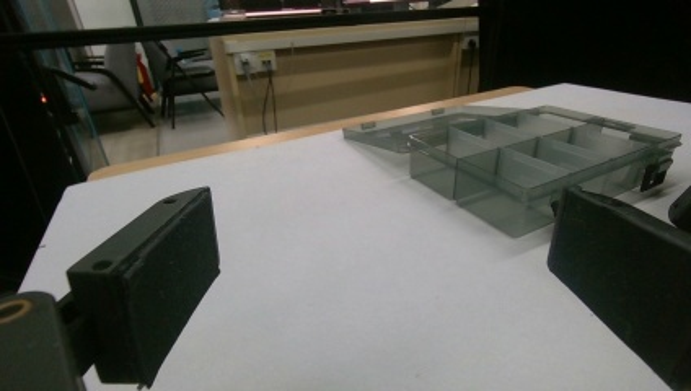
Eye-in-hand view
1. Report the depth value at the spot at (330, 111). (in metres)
1.69
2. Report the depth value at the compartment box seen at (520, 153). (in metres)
0.29
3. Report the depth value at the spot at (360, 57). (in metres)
1.64
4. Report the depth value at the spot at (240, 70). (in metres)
1.48
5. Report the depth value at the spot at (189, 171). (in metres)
0.39
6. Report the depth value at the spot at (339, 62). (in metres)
1.61
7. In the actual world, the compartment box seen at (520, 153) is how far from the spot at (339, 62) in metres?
1.45
